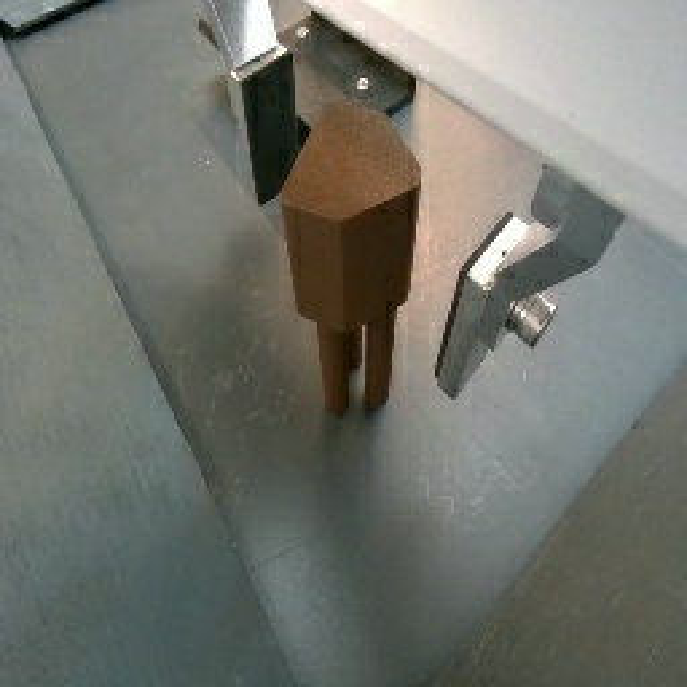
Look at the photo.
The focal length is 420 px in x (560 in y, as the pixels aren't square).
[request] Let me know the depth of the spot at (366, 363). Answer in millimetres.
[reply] 182
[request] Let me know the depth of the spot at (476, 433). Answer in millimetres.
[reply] 193
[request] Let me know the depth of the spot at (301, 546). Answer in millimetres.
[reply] 177
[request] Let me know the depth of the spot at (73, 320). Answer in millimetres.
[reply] 193
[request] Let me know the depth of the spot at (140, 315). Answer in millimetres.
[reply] 234
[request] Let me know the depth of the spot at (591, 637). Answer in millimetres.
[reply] 127
